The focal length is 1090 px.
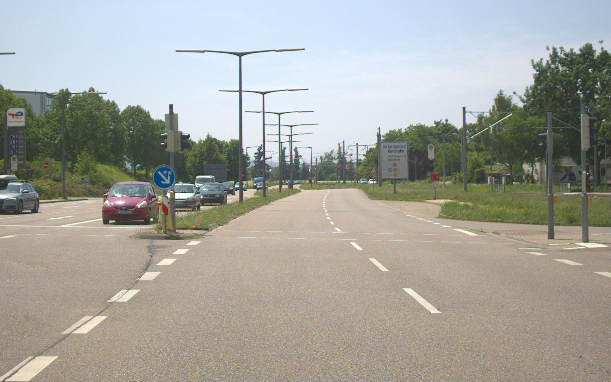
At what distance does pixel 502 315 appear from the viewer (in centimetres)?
1256

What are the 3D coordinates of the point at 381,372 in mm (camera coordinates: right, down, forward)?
(631, 1491, 8834)

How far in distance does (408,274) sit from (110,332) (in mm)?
7962

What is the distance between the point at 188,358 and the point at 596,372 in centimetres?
342

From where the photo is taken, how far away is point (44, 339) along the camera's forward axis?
10577 mm

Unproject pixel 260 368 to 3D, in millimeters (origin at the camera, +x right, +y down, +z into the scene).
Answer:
(-350, 1477, 8948)

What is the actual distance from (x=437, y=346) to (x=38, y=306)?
17.8ft

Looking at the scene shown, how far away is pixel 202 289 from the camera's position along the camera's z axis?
15.5m

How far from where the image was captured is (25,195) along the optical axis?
48.9 m

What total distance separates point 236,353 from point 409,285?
6.88 meters

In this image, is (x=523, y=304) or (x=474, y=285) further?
(x=474, y=285)

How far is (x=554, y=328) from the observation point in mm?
11352

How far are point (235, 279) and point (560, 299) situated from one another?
5.07 meters

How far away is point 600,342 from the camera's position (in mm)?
10606

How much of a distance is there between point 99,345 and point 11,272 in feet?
27.2

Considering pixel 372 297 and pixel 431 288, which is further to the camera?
pixel 431 288

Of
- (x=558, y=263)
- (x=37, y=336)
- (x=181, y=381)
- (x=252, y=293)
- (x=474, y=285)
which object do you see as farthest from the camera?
(x=558, y=263)

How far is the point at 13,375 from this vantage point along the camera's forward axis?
339 inches

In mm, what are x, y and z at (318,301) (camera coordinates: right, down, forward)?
(195, 1451, 13868)

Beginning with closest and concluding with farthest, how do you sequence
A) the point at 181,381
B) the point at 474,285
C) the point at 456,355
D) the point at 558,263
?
the point at 181,381 < the point at 456,355 < the point at 474,285 < the point at 558,263

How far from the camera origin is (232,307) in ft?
43.8

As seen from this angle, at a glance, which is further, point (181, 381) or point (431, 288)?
point (431, 288)

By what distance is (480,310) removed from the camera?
13.0 meters
